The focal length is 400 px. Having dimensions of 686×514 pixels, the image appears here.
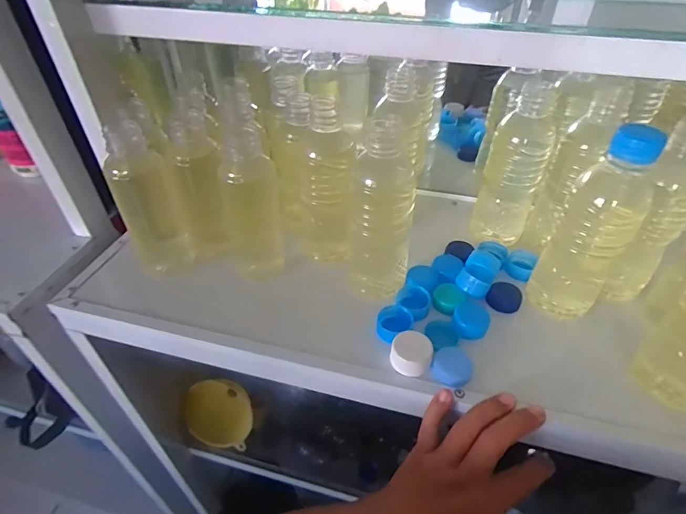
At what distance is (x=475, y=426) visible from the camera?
0.980 feet

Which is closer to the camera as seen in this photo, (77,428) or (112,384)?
(112,384)

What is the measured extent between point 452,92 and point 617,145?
74.1 cm

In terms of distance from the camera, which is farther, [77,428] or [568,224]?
[77,428]

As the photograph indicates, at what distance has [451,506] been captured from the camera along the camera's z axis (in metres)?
0.297

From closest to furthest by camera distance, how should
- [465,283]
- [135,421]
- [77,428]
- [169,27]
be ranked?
[465,283] < [169,27] < [135,421] < [77,428]

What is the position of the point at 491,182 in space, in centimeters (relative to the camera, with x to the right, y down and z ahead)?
(15.5, -7.8, 42.0)

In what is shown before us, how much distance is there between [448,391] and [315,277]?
18.7 cm

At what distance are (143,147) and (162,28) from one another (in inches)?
6.96

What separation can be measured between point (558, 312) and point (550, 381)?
0.251 ft

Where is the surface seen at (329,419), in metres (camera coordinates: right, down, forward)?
(-0.017, 0.209, 0.516)

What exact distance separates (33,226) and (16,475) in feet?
2.275

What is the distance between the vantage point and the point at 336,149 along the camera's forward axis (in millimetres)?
365

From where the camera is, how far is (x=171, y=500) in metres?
0.636

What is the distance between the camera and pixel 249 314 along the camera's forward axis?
0.401m

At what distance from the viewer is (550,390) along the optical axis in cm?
33.0

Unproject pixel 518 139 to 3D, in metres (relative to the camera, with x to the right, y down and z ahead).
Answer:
(0.168, -0.113, 0.387)

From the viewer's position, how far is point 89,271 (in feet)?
1.345

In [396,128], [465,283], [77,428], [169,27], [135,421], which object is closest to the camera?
[396,128]

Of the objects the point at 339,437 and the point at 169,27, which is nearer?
the point at 169,27

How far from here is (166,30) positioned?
43.6 cm

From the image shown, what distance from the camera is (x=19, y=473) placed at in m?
0.908

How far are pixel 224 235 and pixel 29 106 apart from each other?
20.2 cm
